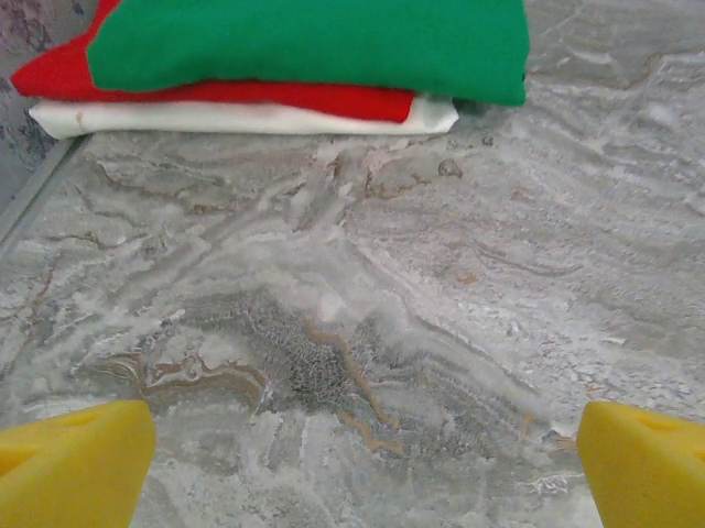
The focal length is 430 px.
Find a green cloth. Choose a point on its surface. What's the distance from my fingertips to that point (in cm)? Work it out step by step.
Where the fingertips would meet: pixel (363, 427), depth ≈ 9.3 cm
Green cloth: pixel (456, 48), depth ≈ 23.3 cm
Ahead = object depth - fingertip depth = 23.3 - 9.3 = 14.0 cm
Right of the fingertips ≈ 5.2 cm
Down from the fingertips ≈ -15.2 cm
Distance = sqrt(ahead^2 + right^2 + down^2) = sqrt(14.0^2 + 5.2^2 + (-15.2)^2) = 21.3 cm
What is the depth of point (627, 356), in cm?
17.8
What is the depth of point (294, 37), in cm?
22.9
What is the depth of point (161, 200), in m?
0.248
